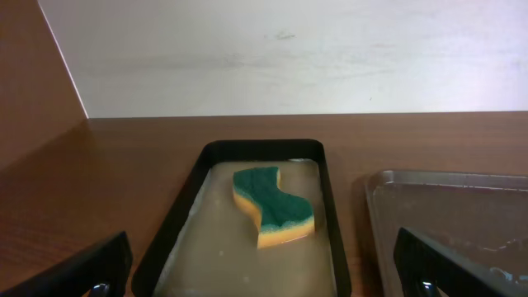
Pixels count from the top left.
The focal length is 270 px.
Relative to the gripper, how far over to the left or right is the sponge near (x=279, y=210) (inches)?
right by 0.7in
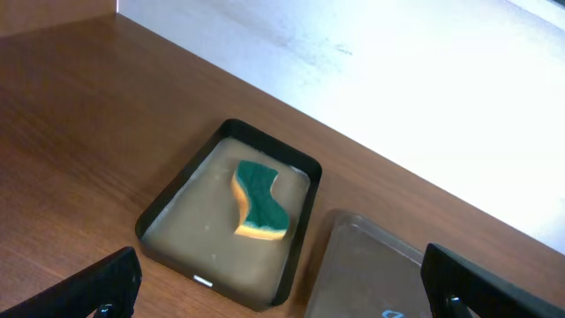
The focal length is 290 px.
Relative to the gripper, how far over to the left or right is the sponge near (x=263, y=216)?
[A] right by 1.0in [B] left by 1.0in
B
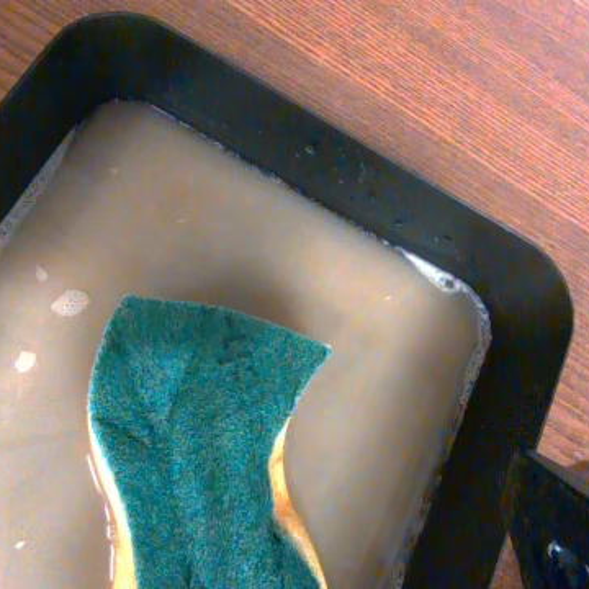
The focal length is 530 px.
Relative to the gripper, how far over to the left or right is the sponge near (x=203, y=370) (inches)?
left by 0.5in
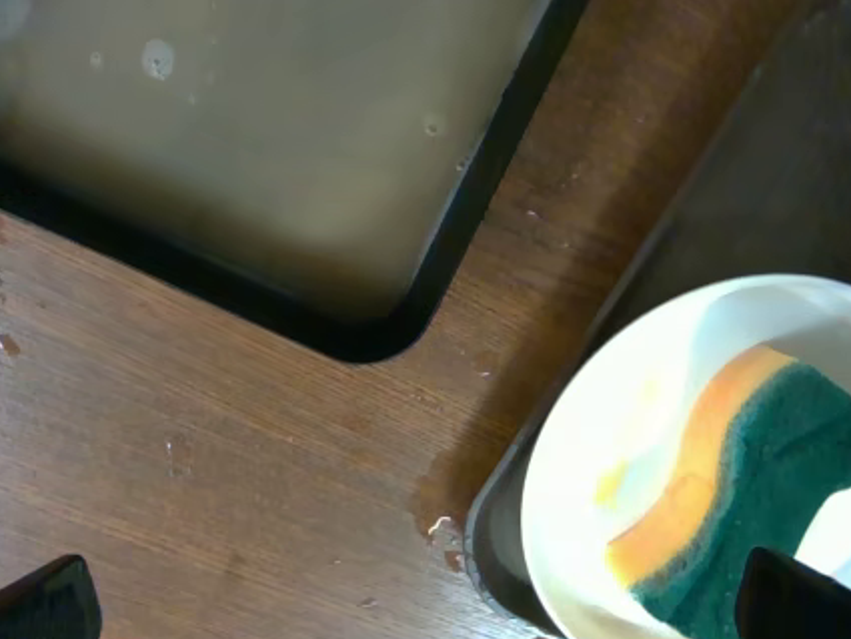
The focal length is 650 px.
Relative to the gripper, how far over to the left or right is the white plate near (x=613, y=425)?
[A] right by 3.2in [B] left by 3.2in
A
